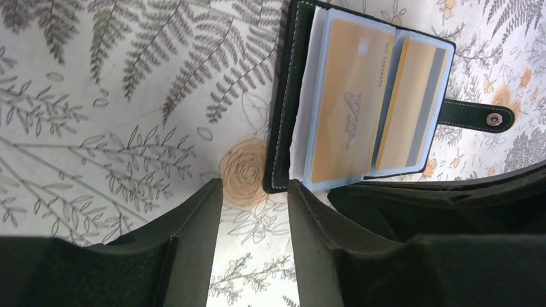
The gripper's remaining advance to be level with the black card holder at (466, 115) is 90 mm.
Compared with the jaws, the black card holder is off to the right.
